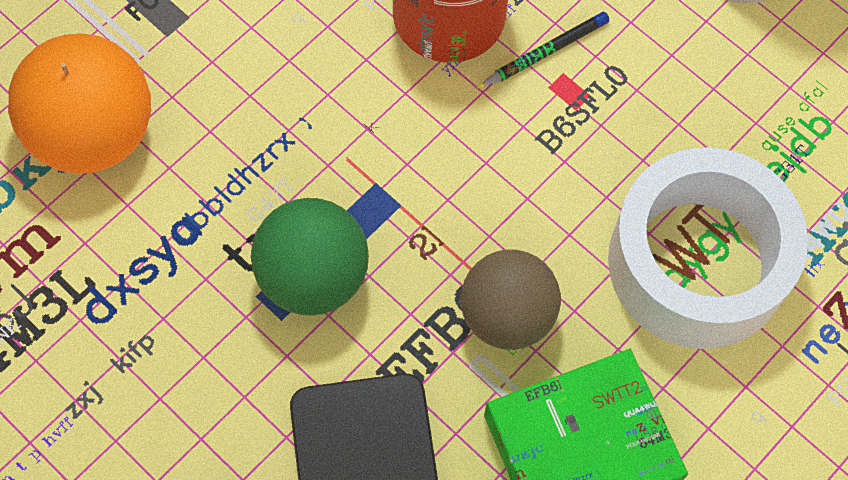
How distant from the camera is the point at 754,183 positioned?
0.848 m

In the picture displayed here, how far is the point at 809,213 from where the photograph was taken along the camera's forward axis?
0.895m

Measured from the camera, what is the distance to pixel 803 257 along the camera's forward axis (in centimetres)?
83.2

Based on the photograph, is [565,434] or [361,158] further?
[361,158]

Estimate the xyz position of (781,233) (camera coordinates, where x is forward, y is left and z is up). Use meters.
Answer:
(0.838, -0.201, 0.004)

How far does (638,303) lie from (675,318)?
0.088 feet

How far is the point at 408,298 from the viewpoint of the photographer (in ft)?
2.855

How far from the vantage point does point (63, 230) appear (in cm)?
88.2

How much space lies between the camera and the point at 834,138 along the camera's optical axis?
91.3 cm

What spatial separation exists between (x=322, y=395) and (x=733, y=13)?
1.179 feet

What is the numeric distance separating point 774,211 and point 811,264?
6.0cm

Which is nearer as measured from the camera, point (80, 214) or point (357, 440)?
point (357, 440)

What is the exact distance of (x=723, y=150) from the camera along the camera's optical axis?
0.856m

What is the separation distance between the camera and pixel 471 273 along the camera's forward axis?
83.3cm

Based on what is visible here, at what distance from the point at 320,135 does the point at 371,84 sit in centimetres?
4.7

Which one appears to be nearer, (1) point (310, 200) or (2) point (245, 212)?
(1) point (310, 200)

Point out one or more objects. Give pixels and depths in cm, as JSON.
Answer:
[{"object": "pen", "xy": [547, 49], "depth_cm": 92.3}]

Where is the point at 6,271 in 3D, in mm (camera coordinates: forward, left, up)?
(872, 245, -18)
